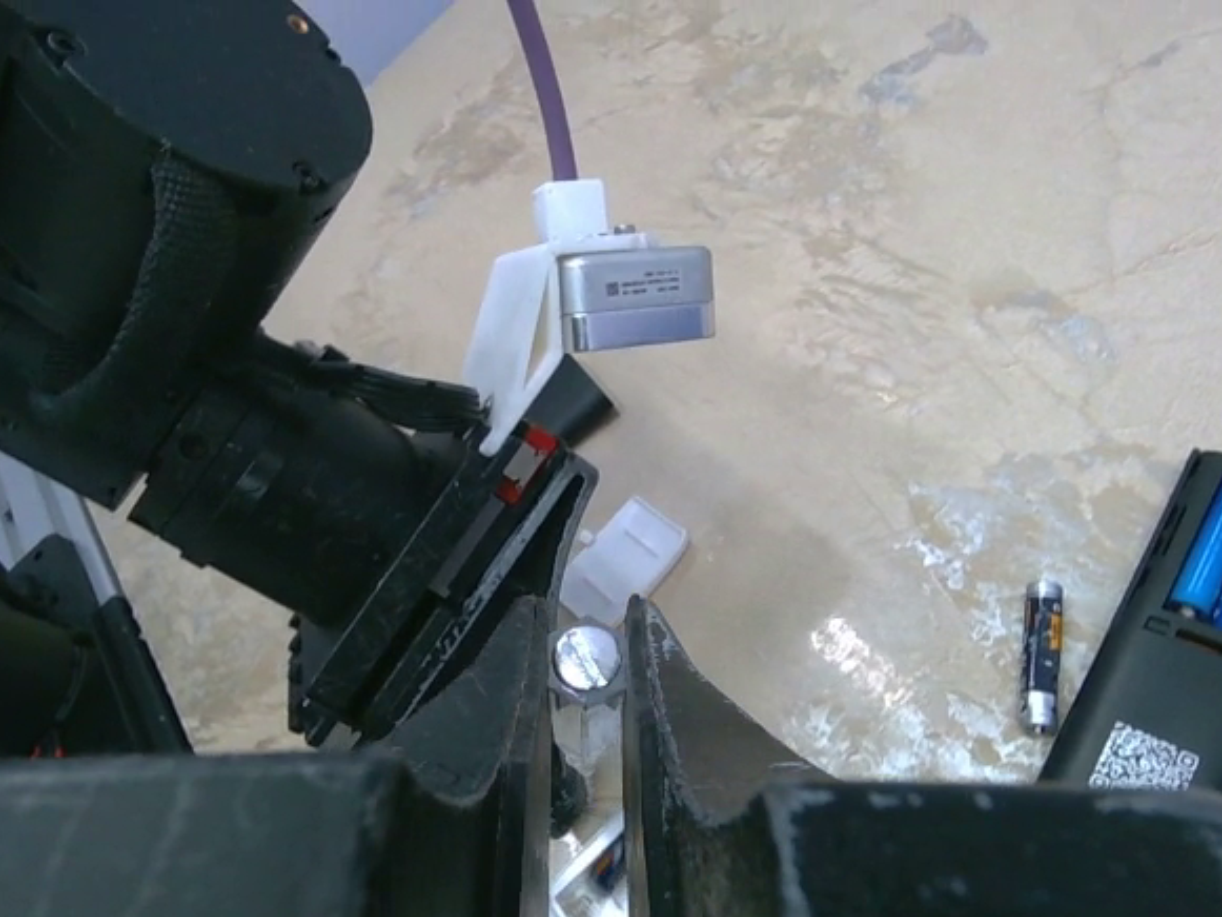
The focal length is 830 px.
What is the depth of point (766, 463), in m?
0.301
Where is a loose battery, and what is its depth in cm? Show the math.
Pixel: (1040, 653)
Edges: (1037, 735), (1045, 581)
Apparent span = sqrt((1045 - 1037)^2 + (735 - 581)^2) = 154 px
Actual span: about 4.4 cm
Distance = focal length * actual span / apparent span = 830 * 4.4 / 154 = 23.7 cm
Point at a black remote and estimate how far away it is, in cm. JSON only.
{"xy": [1170, 674], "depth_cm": 21.0}
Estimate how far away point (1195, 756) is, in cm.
19.9
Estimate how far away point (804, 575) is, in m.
0.276
